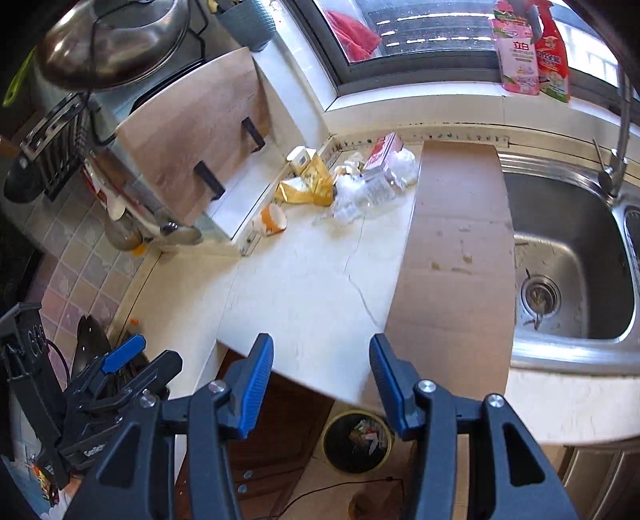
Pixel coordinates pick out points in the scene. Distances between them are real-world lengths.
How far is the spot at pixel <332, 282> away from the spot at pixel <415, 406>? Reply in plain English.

That's roughly 30.2 cm.

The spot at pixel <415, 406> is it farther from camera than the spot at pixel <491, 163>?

Nope

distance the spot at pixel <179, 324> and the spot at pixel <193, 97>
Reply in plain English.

About 47.1 cm apart.

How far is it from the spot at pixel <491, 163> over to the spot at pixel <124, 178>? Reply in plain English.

Looks like 73.6 cm.

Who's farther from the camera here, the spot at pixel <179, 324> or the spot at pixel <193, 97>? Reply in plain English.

the spot at pixel <179, 324>

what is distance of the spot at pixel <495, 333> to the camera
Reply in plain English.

About 22.1 cm.

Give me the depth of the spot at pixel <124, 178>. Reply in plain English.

Roughly 35.9 cm.

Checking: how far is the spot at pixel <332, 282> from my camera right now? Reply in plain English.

Maybe 37.2 cm.

